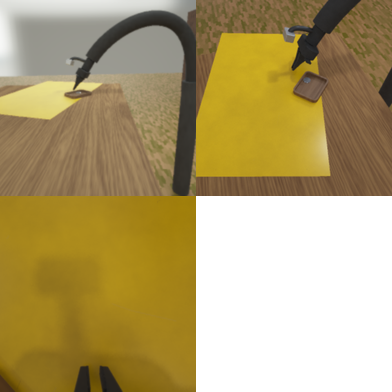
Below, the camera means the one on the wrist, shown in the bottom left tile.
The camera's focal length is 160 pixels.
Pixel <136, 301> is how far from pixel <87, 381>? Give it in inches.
2.3in

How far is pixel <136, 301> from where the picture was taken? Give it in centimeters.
11.6cm

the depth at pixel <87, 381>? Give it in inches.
3.4in

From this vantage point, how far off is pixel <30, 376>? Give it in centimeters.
10.5cm

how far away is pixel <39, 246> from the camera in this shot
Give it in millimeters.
133mm

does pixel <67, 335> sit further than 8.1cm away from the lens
yes

